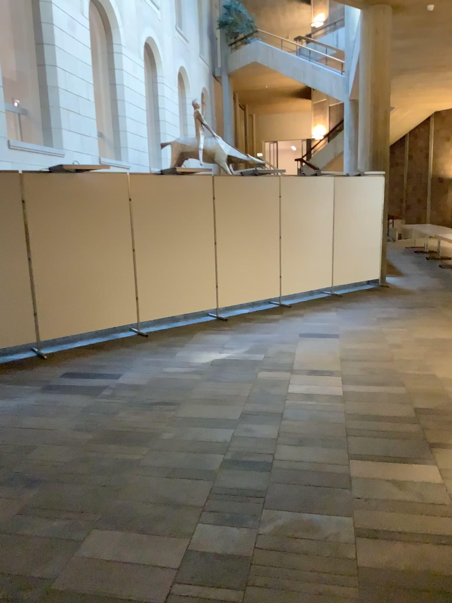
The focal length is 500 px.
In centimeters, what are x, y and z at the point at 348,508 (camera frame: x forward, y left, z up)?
(256, -63, -109)

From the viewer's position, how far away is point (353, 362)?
4.82 metres

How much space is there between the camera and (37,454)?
3.20 m

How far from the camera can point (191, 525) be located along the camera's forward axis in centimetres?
246

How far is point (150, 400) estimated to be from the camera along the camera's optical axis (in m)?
4.05

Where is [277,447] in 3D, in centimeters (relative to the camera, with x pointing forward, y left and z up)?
(321, -34, -98)

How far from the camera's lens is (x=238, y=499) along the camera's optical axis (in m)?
2.67

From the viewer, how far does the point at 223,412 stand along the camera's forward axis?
149 inches

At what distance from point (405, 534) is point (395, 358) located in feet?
9.08

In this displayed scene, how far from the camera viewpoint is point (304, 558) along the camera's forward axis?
2.20m

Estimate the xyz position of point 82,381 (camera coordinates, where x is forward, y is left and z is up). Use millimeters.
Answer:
(4500, 1284, -780)

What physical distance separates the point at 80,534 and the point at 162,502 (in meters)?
0.45

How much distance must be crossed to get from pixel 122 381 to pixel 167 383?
0.42 meters

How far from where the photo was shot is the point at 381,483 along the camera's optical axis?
9.10 ft

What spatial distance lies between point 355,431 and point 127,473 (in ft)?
5.05

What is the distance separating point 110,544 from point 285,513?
862 millimetres

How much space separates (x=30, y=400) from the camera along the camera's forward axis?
409 centimetres
